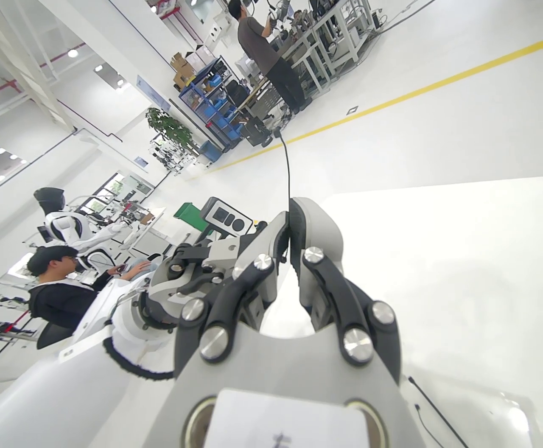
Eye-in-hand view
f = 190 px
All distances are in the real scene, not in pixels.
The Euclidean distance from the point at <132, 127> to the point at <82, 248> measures 526.6 cm.
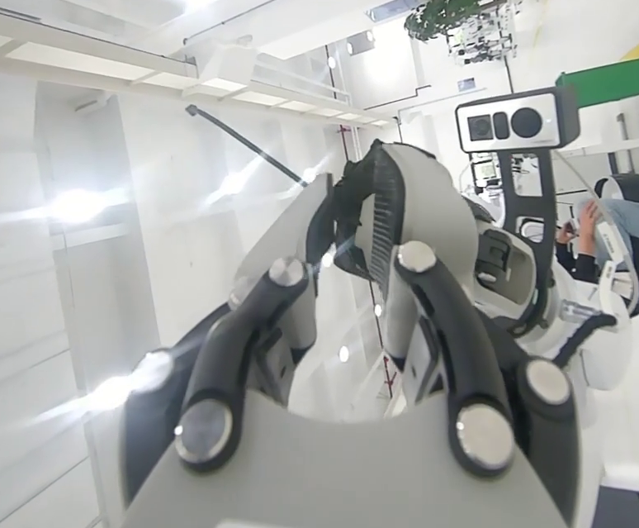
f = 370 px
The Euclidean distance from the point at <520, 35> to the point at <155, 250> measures 590.2 cm.
